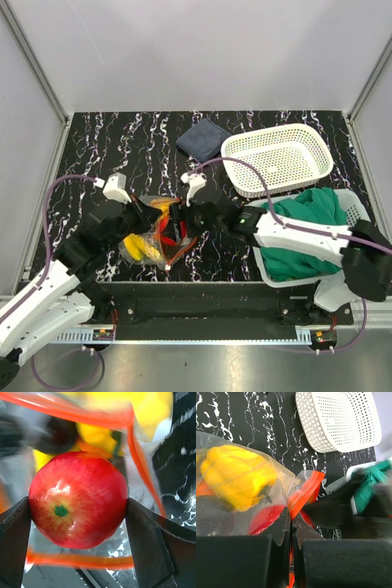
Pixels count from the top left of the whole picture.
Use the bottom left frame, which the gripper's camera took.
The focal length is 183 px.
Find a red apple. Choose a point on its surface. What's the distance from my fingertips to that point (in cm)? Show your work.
Where the fingertips would meet: at (80, 502), depth ≈ 14.9 cm
Red apple: at (78, 499), depth ≈ 11.2 cm
Ahead = object depth - fingertip depth = 11.2 - 14.9 = -3.7 cm
Right of the fingertips ≈ -0.1 cm
Down from the fingertips ≈ -0.6 cm
Straight-line distance = √(ahead² + right² + down²) = √((-3.7)² + (-0.1)² + (-0.6)²) = 3.7 cm
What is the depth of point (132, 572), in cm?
25.4
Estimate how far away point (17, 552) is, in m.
0.102
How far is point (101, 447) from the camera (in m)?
0.164
